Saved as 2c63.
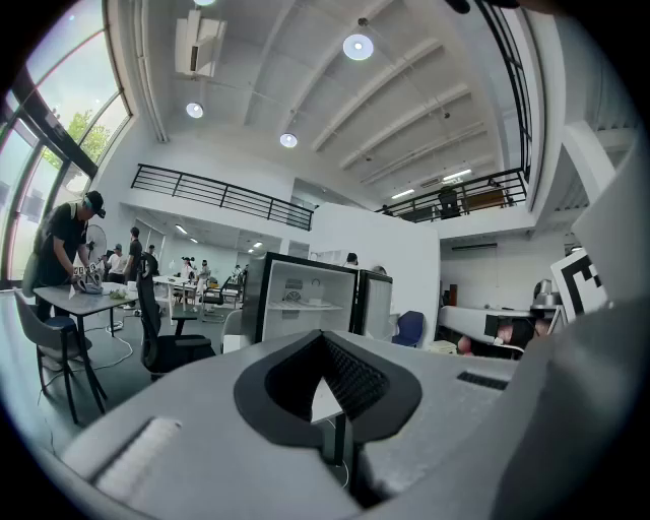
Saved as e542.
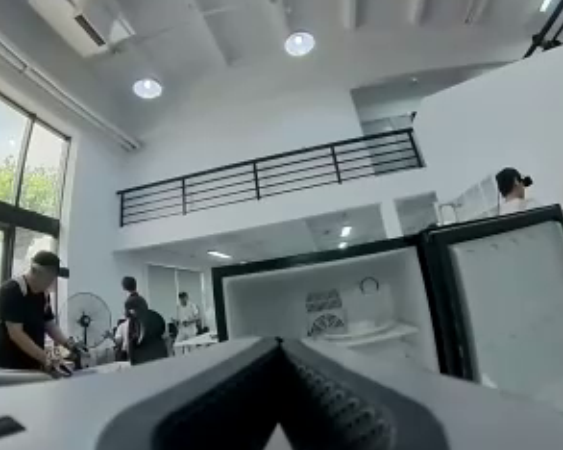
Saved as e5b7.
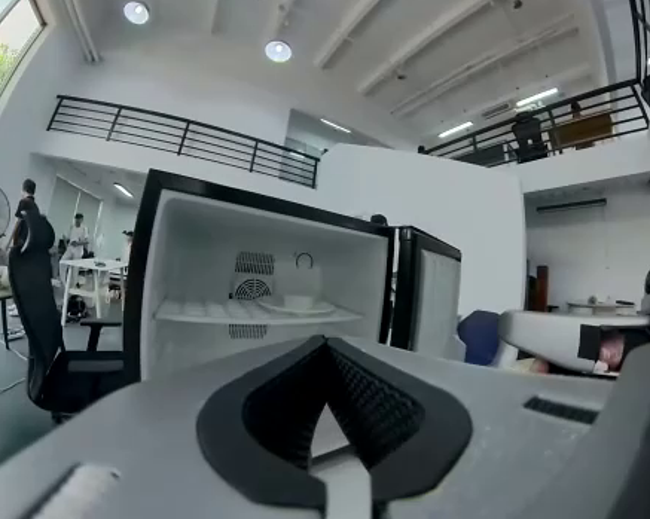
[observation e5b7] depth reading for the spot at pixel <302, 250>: 0.53 meters.
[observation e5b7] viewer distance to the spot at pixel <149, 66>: 2.72 meters.
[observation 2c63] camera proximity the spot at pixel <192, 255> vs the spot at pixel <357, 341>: The spot at pixel <357, 341>.
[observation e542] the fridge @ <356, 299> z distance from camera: 0.69 meters.
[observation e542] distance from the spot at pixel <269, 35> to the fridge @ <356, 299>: 5.50 meters.
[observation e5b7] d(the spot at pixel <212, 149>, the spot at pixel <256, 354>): 4.64 meters.
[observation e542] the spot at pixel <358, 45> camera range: 4.97 meters.
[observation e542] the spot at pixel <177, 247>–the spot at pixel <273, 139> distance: 2.64 meters.
